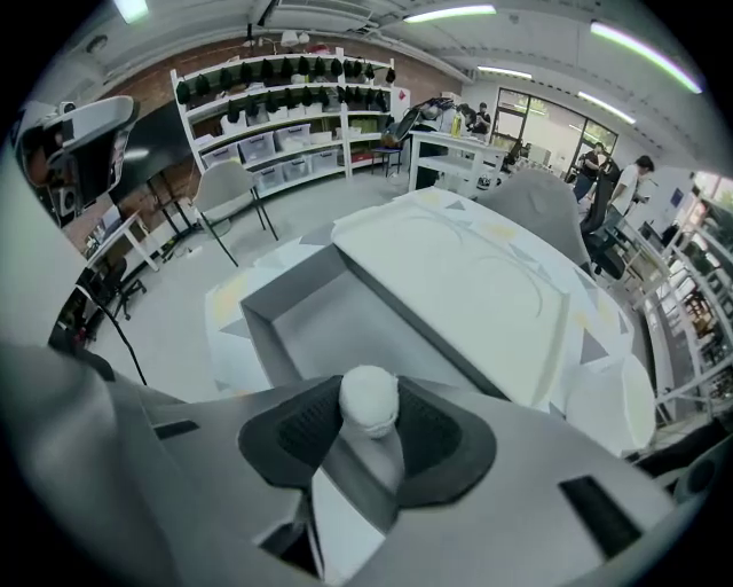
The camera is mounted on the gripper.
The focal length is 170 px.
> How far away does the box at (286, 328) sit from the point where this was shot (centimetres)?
19.2
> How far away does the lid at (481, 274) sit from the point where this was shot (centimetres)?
14.7
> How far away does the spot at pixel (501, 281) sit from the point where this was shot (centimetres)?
14.1
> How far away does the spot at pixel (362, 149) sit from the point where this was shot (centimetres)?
257.6
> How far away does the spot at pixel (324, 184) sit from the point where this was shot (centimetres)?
237.5
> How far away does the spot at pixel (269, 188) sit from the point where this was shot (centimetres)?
196.9
